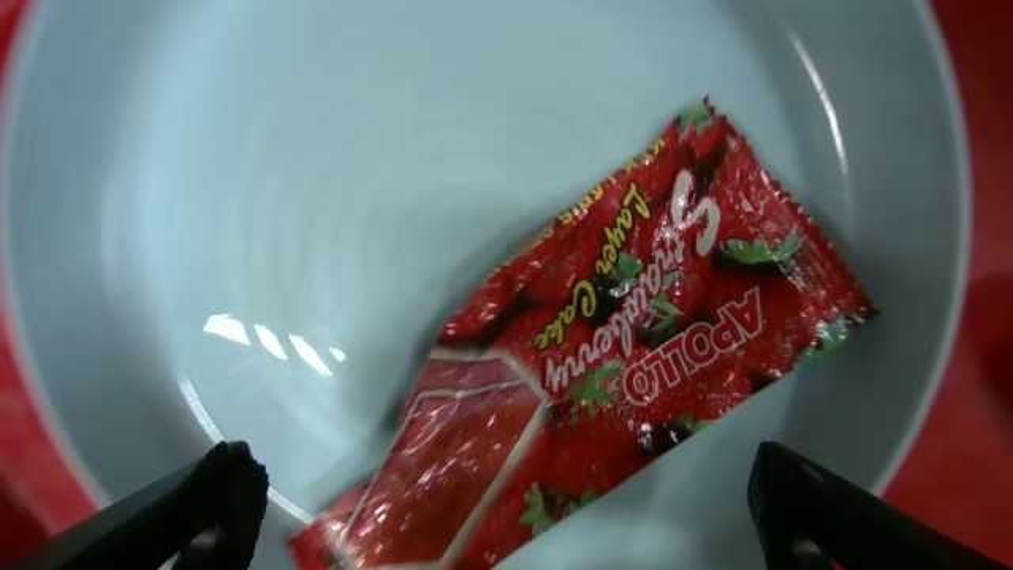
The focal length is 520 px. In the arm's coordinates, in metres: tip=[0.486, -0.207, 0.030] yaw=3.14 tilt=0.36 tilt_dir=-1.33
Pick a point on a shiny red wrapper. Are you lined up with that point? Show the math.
Shiny red wrapper: at (616, 364)
Spot straight below the gripper: (511, 424)
Error right in the picture ≈ 0.023 m
Error up in the picture ≈ 0.014 m
Picture right, in the arm's axes = (cos(yaw), sin(yaw)) = (cos(3.14), sin(3.14)) = (-1.000, 0.002)
Picture up, in the arm's axes = (-sin(yaw), cos(yaw)) = (-0.002, -1.000)
Move = error right · picture right + error up · picture up = 0.023 · (-1.000, 0.002) + 0.014 · (-0.002, -1.000) = (-0.023, -0.014) m
New position = tip + move = (0.486, -0.207) + (-0.023, -0.014) = (0.463, -0.221) m
Length of the move = √((-0.023)² + (-0.014)²) = 0.027 m
Lined up (within 0.02 m)? 0.027 ≥ 0.02, so no
